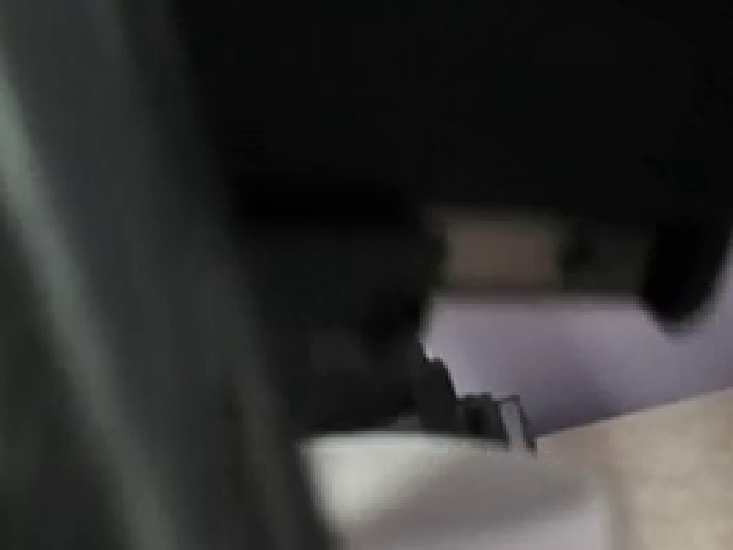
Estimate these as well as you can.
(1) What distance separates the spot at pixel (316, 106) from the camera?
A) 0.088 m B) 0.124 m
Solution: B)
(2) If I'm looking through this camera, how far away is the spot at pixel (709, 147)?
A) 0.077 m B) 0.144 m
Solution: B)
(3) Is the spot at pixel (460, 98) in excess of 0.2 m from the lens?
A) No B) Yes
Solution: A)
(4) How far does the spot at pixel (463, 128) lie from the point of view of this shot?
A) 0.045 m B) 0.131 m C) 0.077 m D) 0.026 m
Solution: B)
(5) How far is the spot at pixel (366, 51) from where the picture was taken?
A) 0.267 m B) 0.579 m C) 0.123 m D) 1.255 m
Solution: C)
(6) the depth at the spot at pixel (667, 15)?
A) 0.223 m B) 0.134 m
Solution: B)
